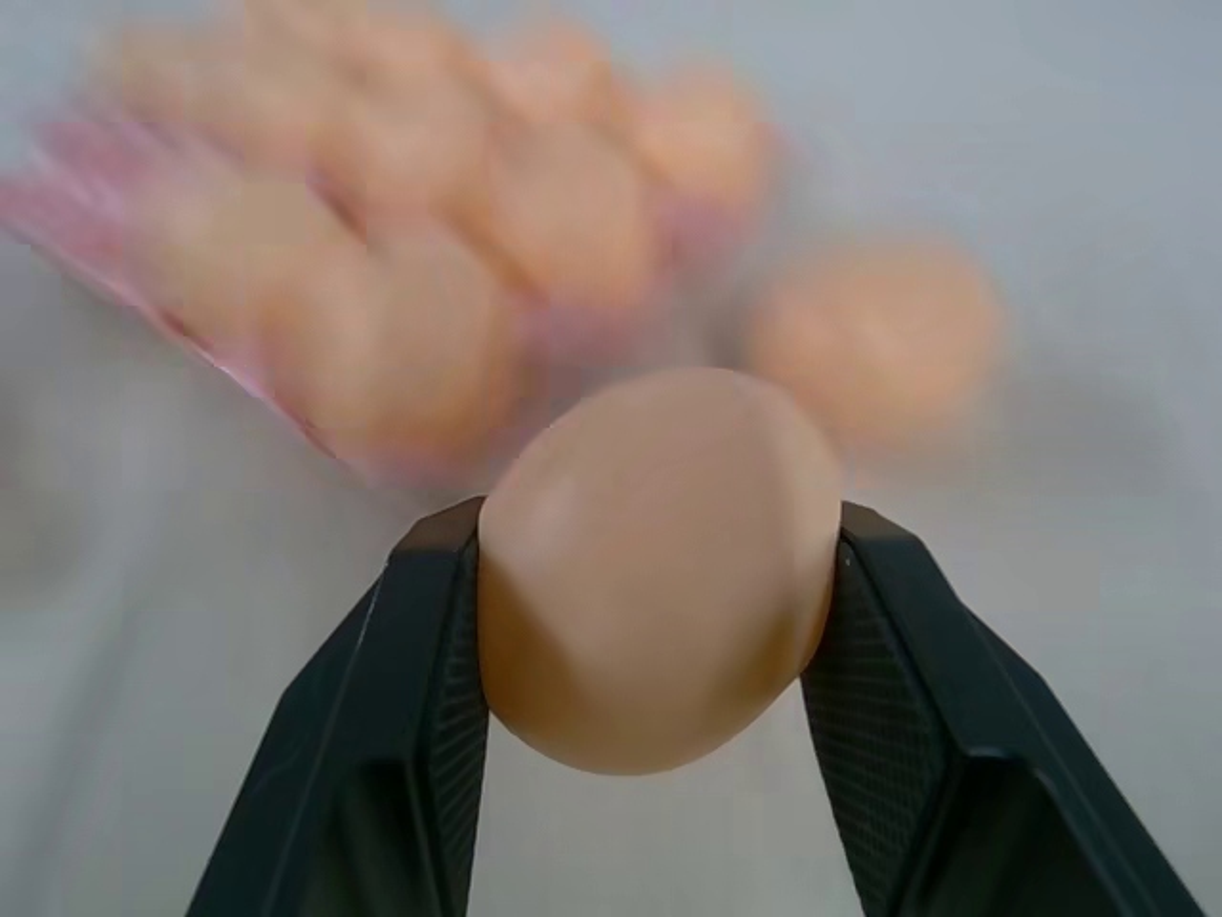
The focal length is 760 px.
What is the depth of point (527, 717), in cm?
7.9
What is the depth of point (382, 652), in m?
0.07
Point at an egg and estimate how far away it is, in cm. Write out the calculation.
Pixel: (659, 530)
Edge pixels: (478, 570), (831, 570)
Apparent size = 831 − 478 = 353 px
Actual size ≈ 3.7 cm
Depth = focal length × actual size ÷ apparent size = 760 × 3.7 ÷ 353 = 8.0 cm
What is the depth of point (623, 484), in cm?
7.9
